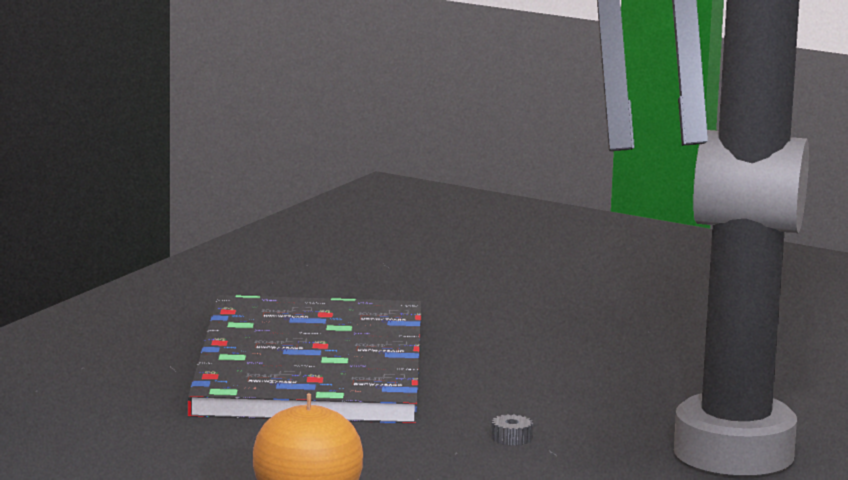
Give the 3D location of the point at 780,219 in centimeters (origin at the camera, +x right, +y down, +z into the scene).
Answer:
(22.7, -1.3, 164.7)

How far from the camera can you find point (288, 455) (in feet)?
5.20

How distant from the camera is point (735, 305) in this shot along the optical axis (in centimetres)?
167.2

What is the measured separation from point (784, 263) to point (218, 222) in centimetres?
250.2

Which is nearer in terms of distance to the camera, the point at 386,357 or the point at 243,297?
the point at 386,357

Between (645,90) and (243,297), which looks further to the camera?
(645,90)

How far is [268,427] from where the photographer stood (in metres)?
1.60

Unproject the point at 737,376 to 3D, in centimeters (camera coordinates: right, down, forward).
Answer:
(20.4, 8.9, 168.4)

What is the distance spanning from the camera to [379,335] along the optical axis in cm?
190.5

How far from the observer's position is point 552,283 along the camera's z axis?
6.861ft

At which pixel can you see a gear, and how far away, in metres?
[511, 430], 1.734 metres

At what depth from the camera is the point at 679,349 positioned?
1940mm

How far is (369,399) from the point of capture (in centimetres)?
177.2

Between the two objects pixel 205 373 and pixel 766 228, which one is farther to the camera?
pixel 205 373

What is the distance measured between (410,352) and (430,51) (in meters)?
4.16

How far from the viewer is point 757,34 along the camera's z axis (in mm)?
1618

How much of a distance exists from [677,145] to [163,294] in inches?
41.13

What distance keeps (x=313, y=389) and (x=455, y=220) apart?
500mm
